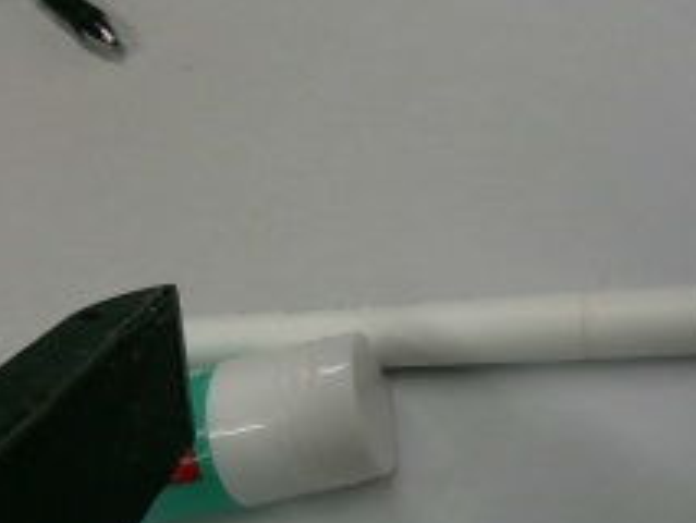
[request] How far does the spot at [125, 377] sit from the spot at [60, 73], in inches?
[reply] Around 8.2 inches.
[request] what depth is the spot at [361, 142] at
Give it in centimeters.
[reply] Depth: 18.9 centimeters.
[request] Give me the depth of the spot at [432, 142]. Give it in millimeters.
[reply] I'd say 181 millimeters.
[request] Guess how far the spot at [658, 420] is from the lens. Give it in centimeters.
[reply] The depth is 11.9 centimeters.
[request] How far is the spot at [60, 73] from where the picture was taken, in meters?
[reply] 0.259 meters or so.
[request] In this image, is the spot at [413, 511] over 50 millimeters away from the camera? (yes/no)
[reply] Yes
